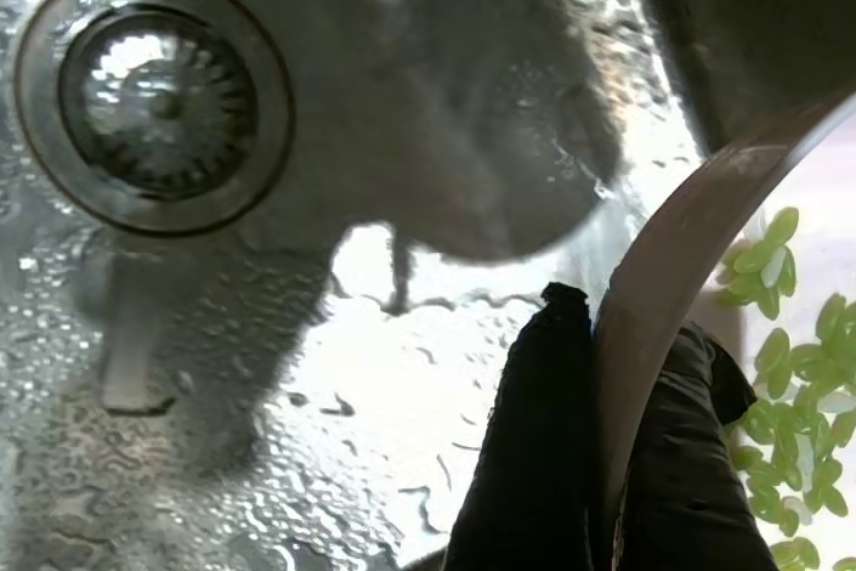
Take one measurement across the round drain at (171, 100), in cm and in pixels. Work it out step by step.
Actual size ≈ 11.4 cm
Opposite edges: (16, 100), (292, 100)
Size in the image = 292 − 16 = 276 px
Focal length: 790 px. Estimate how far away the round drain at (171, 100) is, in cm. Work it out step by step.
Distance = focal length × actual size / size in the image = 790 × 11.4 / 276 = 32.6 cm
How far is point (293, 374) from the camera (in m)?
0.400
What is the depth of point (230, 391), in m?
0.395
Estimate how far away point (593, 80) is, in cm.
38.7
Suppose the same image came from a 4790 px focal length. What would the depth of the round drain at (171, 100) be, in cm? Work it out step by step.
Distance = focal length × actual size / size in the image = 4790 × 11.4 / 276 = 197.8 cm
